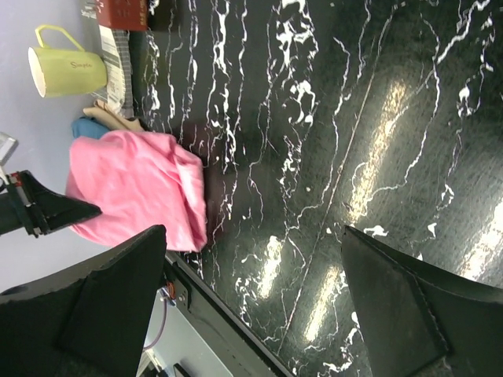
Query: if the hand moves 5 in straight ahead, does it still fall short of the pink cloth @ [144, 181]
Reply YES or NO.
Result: YES.
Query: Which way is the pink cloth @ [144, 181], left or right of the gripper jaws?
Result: Left for the pink cloth @ [144, 181].
